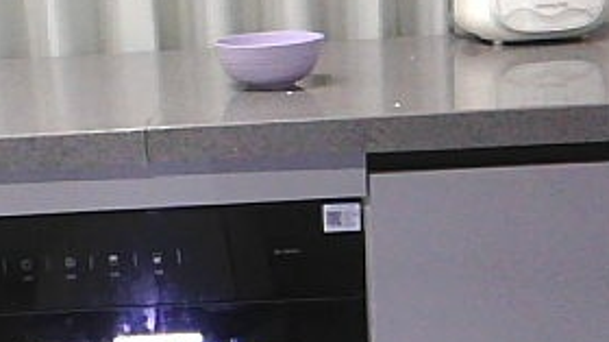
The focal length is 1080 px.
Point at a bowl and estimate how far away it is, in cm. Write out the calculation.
Pixel: (272, 59)
Edges: (220, 59), (316, 59)
Span in the image = 316 - 220 = 96 px
Physical span ≈ 11.3 cm
Distance = focal length * physical span / span in the image = 1080 * 11.3 / 96 = 127.1 cm
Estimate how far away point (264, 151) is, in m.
1.107
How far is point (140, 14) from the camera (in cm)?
172.3
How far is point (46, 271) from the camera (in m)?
1.161
